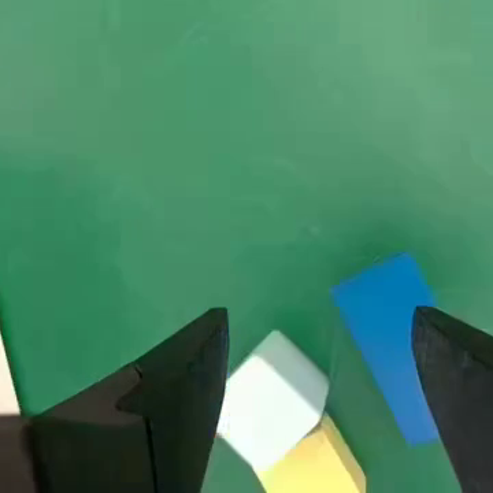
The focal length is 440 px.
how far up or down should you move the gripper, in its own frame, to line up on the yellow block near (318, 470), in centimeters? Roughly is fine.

You'd move 7 cm down.

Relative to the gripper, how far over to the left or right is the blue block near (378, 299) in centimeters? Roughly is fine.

Looks like 2 cm to the right.

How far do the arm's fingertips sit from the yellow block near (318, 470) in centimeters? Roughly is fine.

Close to 7 cm.

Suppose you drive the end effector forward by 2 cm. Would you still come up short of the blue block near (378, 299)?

yes

